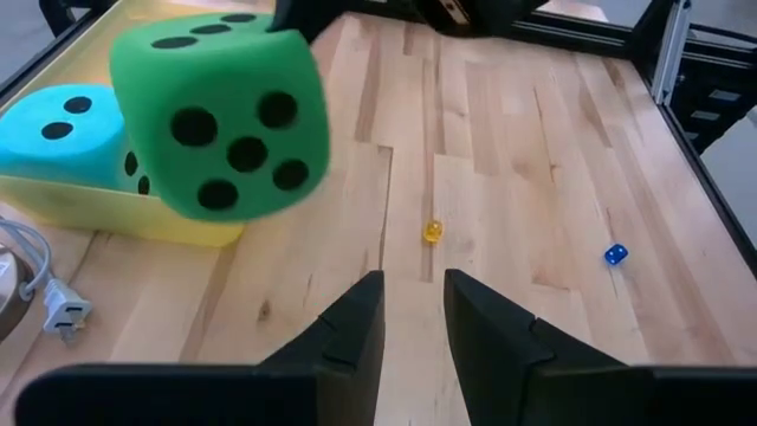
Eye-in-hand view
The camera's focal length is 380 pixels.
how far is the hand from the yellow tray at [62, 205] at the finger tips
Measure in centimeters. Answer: about 28.2 cm
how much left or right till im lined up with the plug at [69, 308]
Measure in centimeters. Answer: 21.4 cm to the left
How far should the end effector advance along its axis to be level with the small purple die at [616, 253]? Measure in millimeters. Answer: about 216 mm
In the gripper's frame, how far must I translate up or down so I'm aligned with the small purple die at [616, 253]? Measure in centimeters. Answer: 9.3 cm down
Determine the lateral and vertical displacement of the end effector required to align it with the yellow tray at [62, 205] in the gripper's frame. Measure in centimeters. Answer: 23.4 cm to the left, then 2.7 cm down
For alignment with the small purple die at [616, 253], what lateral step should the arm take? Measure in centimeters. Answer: 20.1 cm to the right
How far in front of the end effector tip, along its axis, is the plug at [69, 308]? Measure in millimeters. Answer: about 114 mm
